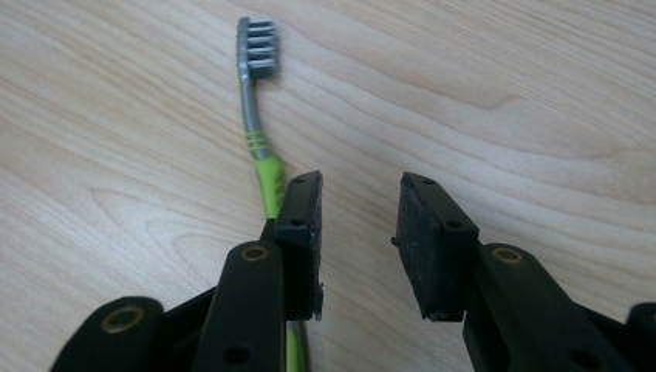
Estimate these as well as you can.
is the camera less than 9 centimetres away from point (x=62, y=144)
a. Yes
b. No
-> b.
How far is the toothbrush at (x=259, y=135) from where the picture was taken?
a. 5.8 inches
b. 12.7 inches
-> a.
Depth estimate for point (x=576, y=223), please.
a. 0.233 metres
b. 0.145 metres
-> b.
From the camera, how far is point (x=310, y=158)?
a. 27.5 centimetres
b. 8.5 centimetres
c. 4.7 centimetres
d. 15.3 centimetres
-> d.
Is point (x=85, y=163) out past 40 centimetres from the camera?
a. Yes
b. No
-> b.
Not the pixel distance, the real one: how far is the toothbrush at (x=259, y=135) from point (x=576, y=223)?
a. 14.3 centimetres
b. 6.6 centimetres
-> a.
